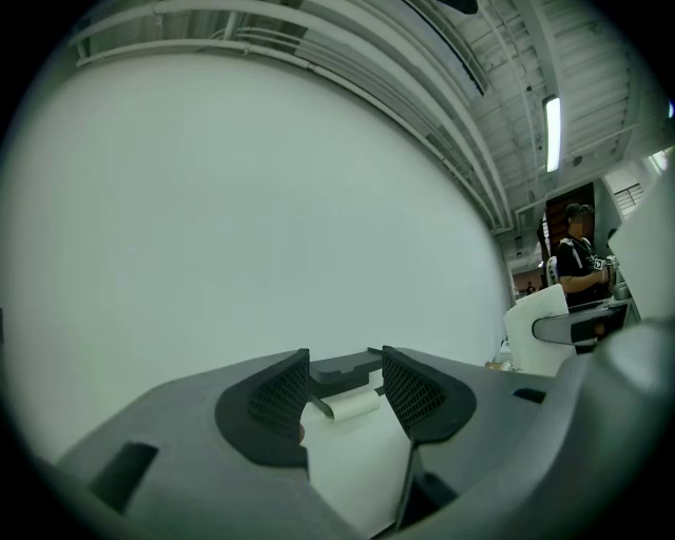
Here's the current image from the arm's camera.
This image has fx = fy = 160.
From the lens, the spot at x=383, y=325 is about 42 cm away.
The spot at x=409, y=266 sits 56 cm from the camera.
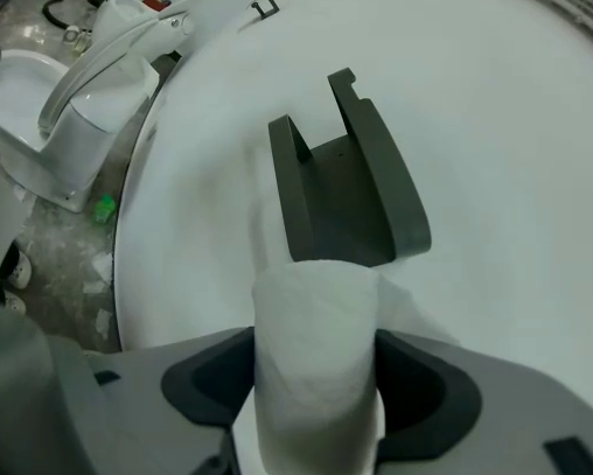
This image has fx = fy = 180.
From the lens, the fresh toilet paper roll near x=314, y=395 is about 6 cm away.
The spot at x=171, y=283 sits 32 cm from the camera.
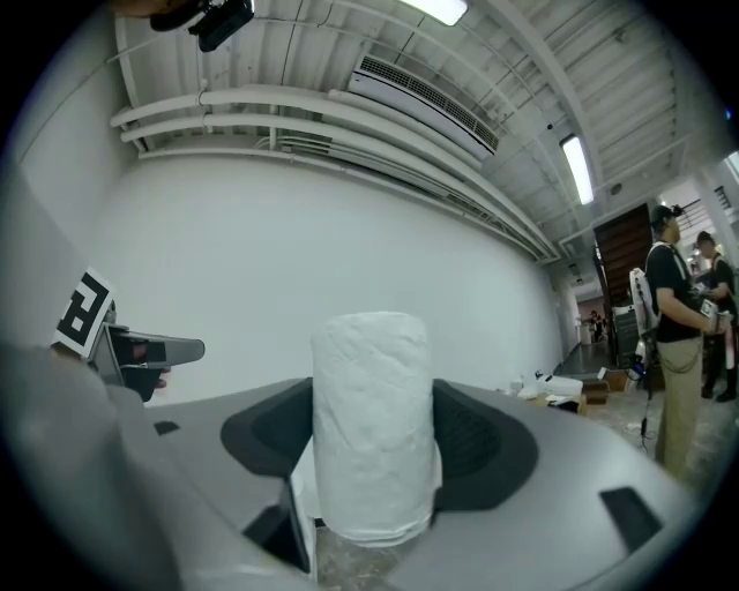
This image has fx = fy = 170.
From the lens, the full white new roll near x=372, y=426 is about 7 cm away.
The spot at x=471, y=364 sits 132 cm from the camera.
